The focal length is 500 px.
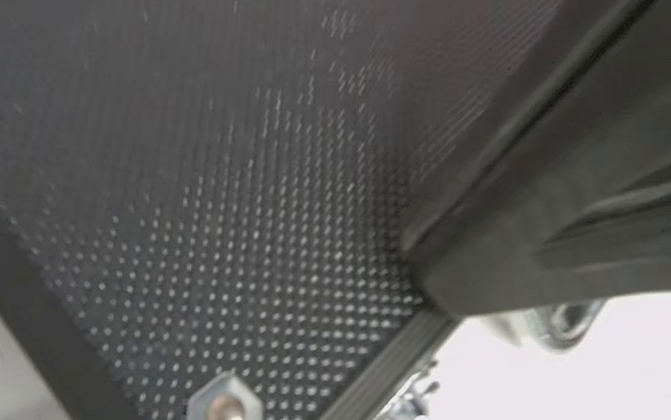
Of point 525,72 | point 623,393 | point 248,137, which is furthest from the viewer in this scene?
point 623,393

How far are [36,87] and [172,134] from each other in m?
0.03

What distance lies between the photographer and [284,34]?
0.11m

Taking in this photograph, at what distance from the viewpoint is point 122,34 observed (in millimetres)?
97

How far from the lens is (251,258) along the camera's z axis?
98 mm

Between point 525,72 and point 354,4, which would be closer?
point 525,72

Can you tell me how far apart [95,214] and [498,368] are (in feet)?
0.41

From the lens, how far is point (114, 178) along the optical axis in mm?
90

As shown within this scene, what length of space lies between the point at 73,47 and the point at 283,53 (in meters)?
0.04

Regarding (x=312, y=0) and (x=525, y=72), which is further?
(x=312, y=0)

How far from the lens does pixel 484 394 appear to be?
158 millimetres

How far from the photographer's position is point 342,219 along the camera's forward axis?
0.11 metres

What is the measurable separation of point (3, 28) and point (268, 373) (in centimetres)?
8.2

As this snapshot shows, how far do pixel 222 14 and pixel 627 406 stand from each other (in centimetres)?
16.1

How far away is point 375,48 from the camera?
0.12m

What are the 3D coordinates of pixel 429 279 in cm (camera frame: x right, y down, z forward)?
(1.8, 1.3, 10.6)

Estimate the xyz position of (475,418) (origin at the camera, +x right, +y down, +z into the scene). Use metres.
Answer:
(0.038, 0.054, 0.154)

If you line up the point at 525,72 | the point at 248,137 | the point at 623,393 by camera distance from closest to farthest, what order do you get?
the point at 525,72, the point at 248,137, the point at 623,393

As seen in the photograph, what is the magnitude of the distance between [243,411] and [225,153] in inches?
1.77

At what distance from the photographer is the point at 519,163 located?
0.270 ft

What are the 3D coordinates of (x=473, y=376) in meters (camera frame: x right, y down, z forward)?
(0.039, 0.045, 0.158)

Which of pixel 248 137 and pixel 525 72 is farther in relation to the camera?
pixel 248 137

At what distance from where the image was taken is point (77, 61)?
9.3 cm
